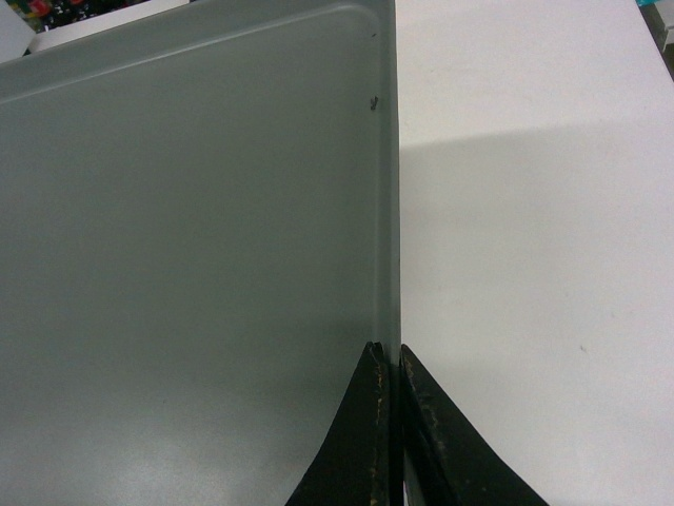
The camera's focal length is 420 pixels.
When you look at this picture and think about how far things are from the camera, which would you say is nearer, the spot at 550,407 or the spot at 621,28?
The spot at 550,407 sits closer.

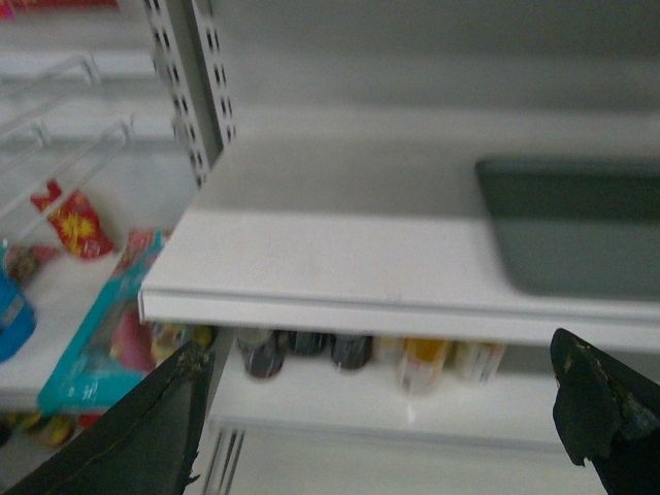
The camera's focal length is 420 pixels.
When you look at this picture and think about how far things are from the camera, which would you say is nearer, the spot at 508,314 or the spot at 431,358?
The spot at 508,314 sits closer.

